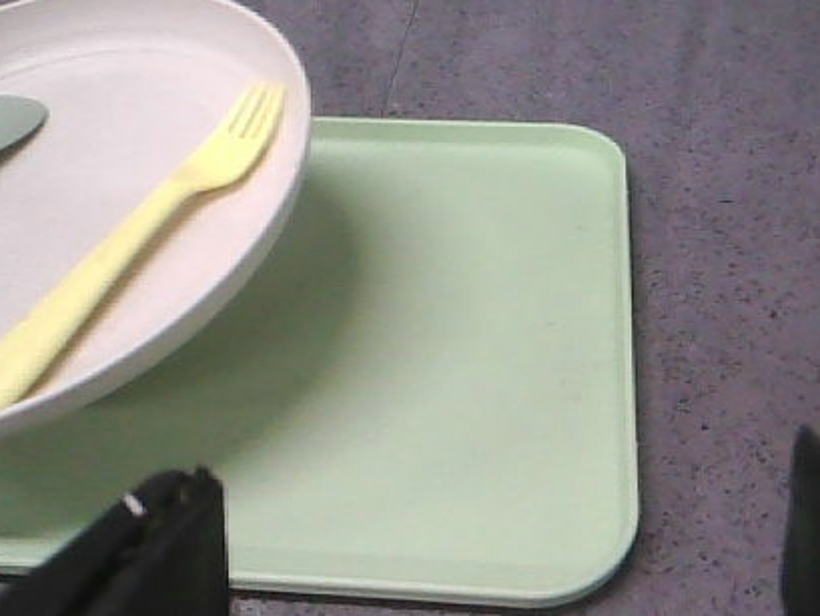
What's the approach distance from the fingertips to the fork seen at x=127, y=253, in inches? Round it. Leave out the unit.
10
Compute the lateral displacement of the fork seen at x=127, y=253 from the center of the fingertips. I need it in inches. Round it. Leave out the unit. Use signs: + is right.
-5
